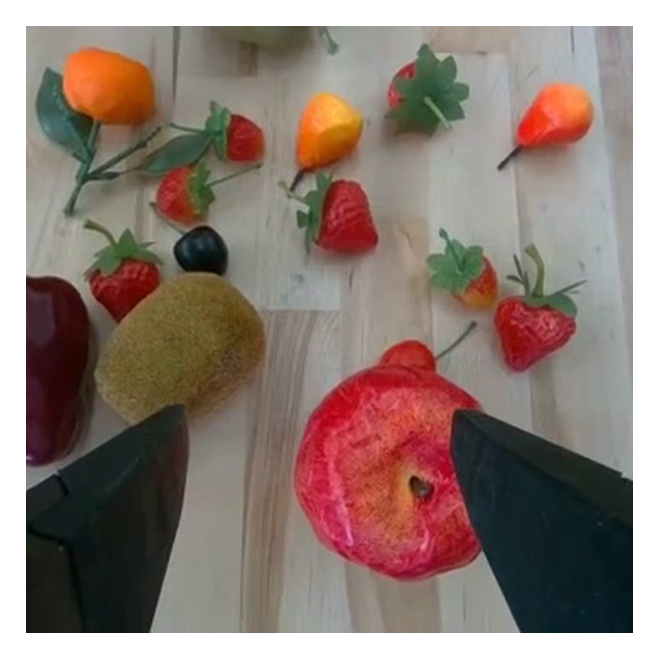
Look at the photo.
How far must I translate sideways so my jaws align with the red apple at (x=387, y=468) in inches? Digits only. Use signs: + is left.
-1.1
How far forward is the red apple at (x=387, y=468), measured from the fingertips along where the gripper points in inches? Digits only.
2.4
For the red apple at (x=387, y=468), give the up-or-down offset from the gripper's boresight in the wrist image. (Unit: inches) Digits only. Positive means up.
-1.9
